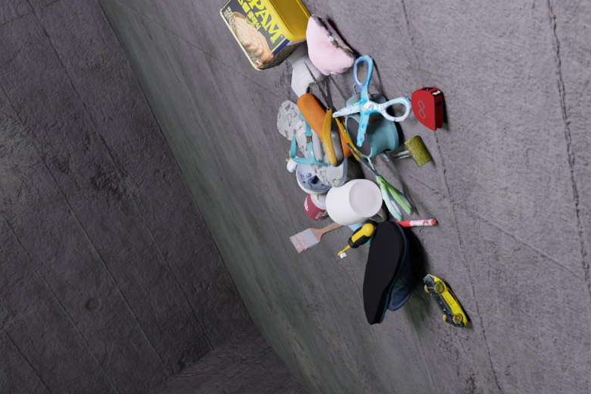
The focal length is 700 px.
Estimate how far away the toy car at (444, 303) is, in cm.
119.7
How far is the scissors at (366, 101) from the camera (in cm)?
102.0
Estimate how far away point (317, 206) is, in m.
1.44
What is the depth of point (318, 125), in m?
1.23
